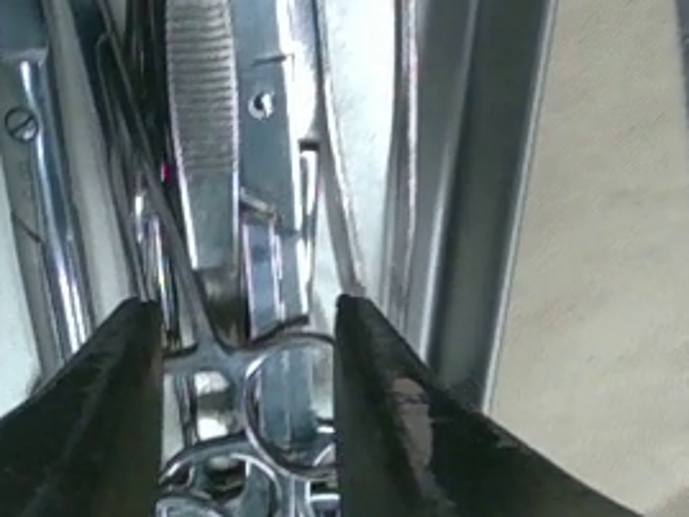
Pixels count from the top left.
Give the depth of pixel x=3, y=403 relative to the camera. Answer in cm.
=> Around 19.3 cm.
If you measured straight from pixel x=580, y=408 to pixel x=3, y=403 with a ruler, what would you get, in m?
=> About 0.110 m apart.
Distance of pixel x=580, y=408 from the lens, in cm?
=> 22.3 cm, roughly.
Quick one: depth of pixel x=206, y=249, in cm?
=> About 18.4 cm.
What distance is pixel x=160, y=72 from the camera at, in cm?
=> Pixel x=160, y=72 sits about 17.3 cm away.
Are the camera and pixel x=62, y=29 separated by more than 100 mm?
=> Yes
